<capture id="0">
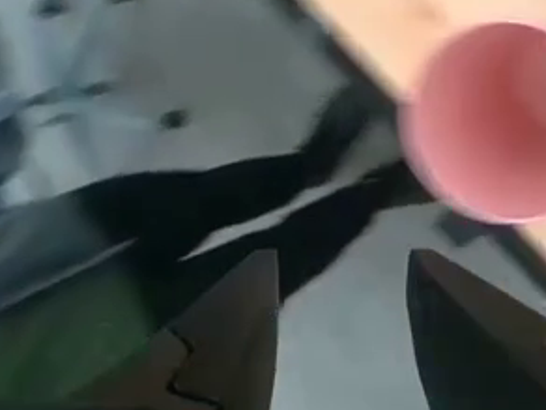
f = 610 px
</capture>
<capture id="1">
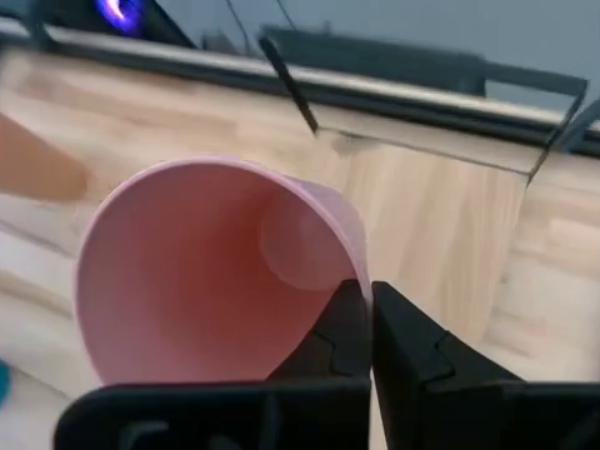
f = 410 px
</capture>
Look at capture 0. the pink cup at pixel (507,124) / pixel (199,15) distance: 1128mm
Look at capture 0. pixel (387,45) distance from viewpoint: 354mm
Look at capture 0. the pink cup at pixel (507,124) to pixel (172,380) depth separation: 233mm
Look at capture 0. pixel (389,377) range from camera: 1273mm
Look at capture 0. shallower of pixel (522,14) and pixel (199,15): Pixel (522,14)
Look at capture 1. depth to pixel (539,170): 360mm
